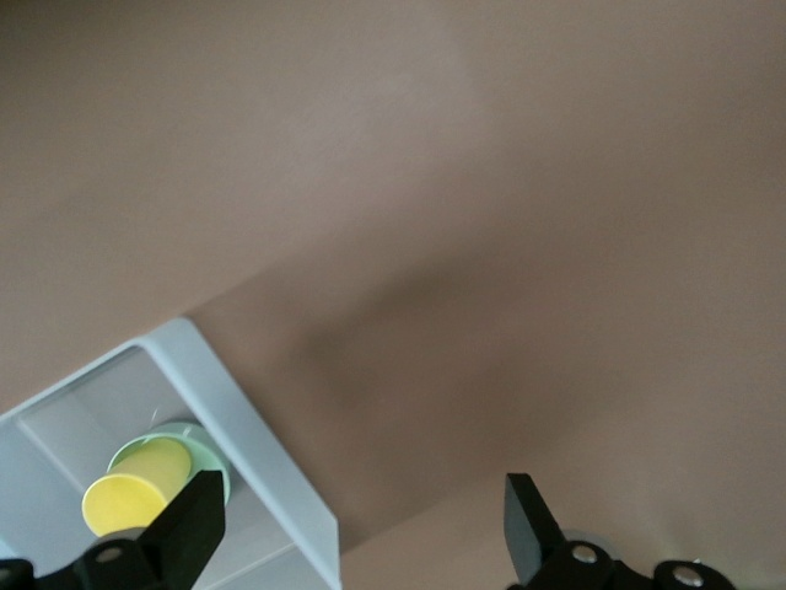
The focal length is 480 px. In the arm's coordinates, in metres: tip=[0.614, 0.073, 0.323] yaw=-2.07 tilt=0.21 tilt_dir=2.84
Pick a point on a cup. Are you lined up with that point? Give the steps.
Cup: at (133, 489)
Where the gripper would land: (372, 268)
Offset right in the picture ≈ -0.206 m
Offset up in the picture ≈ -0.158 m
Picture right, in the arm's axes = (cos(yaw), sin(yaw)) = (cos(-2.07), sin(-2.07)) = (-0.479, -0.878)
Picture up, in the arm's axes = (-sin(yaw), cos(yaw)) = (0.878, -0.479)
Move = offset right × picture right + offset up × picture up = -0.206 × (-0.479, -0.878) + (-0.158) × (0.878, -0.479) = (-0.040, 0.257) m
Goal = tip + move = (0.614, 0.073) + (-0.040, 0.257) = (0.574, 0.330) m
Length of the move = √((-0.040)² + 0.257²) = 0.260 m
Lined up (within 0.02 m)? 0.260 ≥ 0.02, so no
